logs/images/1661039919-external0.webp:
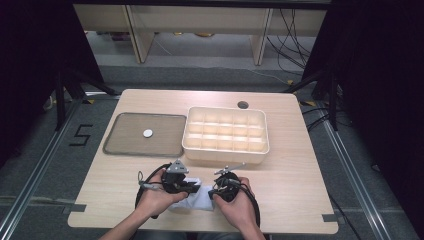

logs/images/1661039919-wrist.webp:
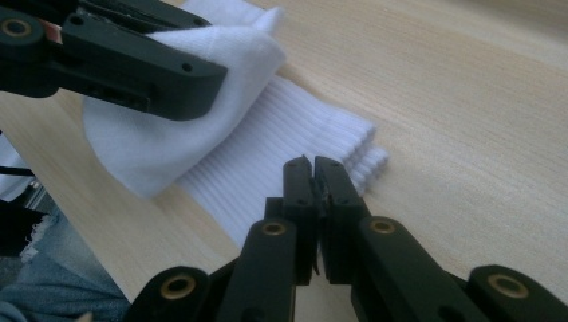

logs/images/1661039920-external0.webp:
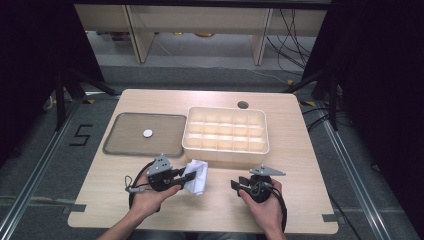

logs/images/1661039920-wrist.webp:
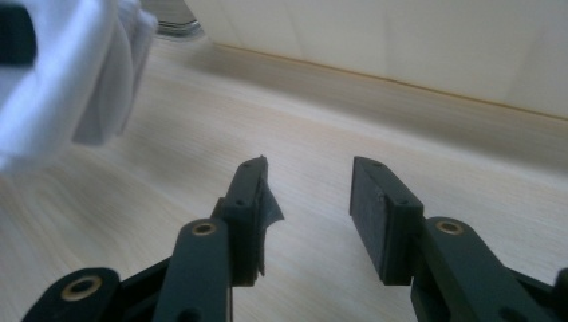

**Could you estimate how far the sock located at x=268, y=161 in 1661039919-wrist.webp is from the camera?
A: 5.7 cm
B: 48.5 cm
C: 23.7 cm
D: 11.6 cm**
D

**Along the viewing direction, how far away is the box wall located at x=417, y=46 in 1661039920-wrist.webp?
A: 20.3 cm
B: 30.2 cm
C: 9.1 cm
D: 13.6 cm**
D

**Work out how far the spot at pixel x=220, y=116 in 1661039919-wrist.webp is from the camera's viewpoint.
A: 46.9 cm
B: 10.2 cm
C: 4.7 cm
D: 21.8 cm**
B

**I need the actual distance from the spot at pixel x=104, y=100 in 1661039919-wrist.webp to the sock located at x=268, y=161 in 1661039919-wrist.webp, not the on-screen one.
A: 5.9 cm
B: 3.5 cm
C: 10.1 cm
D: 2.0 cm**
A

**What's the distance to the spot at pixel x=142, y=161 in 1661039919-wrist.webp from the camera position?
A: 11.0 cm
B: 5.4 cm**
A

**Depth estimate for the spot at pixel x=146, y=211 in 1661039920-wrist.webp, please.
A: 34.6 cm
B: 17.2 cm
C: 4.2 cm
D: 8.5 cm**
B

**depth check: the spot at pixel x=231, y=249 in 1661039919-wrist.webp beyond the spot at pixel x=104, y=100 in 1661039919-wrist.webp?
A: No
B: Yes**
B

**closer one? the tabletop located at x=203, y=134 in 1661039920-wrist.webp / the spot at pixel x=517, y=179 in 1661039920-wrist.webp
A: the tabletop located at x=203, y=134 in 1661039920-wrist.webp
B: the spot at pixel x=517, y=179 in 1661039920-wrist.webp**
B

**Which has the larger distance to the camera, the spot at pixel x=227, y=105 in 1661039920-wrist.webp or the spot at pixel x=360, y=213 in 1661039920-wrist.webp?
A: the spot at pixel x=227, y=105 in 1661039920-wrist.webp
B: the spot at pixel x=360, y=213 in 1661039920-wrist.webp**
A

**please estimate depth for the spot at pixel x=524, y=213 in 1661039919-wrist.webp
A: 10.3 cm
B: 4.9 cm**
A

